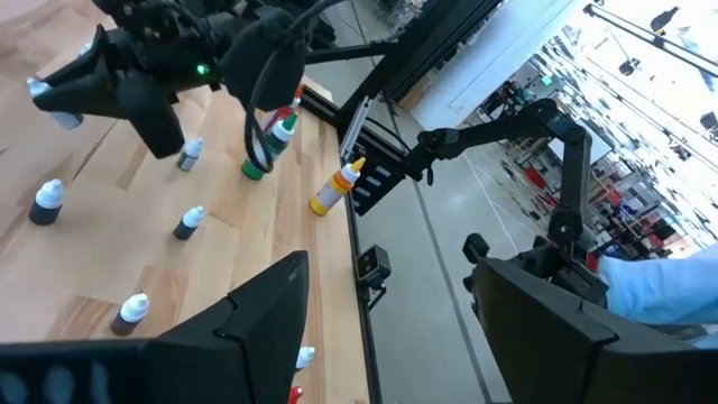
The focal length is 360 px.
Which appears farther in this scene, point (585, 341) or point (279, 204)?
point (279, 204)

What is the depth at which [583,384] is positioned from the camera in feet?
0.20

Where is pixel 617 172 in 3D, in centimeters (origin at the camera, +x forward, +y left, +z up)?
(412.7, -293.1, 38.5)

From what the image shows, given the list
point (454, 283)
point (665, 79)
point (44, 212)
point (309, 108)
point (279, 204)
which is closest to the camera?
point (44, 212)

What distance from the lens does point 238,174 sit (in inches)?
19.66

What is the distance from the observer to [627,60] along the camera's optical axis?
13.410 ft

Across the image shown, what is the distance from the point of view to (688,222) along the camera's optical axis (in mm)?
3695

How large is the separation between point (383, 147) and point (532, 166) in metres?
4.27

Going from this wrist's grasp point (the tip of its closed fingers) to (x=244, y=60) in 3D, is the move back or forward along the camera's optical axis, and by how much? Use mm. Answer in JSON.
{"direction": "forward", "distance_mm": 149}

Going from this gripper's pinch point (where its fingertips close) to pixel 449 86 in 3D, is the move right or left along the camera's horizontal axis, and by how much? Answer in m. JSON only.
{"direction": "right", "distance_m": 0.865}

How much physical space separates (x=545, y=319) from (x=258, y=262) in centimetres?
38.7

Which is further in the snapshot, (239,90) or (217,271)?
(217,271)

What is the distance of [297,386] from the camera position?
34.9cm

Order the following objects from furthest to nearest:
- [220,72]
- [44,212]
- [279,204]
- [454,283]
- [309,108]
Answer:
[454,283] → [309,108] → [279,204] → [44,212] → [220,72]

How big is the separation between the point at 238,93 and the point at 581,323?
263mm

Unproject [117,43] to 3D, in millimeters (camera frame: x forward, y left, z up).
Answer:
(289, 197, 131)

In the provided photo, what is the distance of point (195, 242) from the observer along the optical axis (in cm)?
38.8

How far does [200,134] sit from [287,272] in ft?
1.56

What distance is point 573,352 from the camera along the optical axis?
64mm

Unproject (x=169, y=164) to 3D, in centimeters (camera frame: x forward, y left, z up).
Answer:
(43.3, 23.0, 5.0)

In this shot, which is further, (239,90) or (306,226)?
(306,226)

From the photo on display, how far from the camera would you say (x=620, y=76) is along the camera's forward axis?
412.5cm

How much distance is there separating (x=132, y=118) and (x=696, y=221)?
493.3cm

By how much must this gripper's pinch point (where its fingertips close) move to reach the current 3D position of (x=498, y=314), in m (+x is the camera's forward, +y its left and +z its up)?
(-0.020, -0.024, -0.008)

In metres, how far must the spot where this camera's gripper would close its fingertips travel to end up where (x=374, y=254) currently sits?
0.42

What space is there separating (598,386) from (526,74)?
17.720 feet

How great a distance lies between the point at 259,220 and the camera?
467 mm
